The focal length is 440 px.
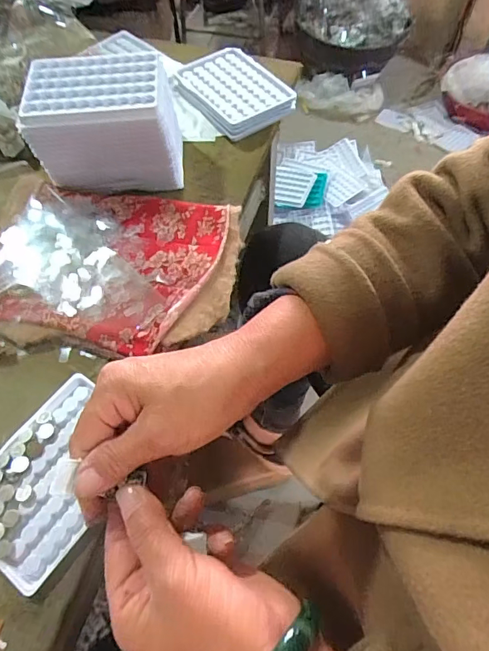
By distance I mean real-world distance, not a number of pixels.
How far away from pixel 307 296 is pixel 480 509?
0.449 feet

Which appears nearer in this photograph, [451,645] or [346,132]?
[451,645]

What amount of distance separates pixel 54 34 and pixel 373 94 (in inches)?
53.92

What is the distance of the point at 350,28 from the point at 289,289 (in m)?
1.676

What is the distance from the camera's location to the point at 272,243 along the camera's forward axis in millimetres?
529

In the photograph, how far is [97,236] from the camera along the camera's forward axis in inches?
16.54

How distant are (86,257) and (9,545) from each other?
23.7 cm

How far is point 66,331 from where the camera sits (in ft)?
1.219

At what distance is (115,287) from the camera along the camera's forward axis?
1.283ft

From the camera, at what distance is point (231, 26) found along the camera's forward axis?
71.18 inches

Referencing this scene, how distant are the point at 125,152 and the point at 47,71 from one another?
0.101m

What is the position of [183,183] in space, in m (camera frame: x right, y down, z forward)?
(-0.065, -0.151, 0.471)

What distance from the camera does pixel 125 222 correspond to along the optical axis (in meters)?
0.429

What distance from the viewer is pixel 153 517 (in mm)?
237

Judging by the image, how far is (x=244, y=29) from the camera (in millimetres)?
1840

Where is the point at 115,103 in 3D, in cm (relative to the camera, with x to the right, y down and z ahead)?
(-11.4, -19.5, 38.9)

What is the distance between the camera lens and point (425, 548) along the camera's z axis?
198mm

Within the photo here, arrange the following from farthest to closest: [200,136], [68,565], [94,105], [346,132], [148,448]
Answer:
[346,132] → [200,136] → [94,105] → [68,565] → [148,448]

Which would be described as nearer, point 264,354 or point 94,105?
point 264,354

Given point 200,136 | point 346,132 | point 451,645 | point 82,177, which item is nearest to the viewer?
point 451,645

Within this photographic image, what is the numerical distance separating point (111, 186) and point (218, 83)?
19.0 cm

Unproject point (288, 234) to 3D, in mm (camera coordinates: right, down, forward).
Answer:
(53, -110, 532)

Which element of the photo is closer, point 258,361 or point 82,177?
point 258,361
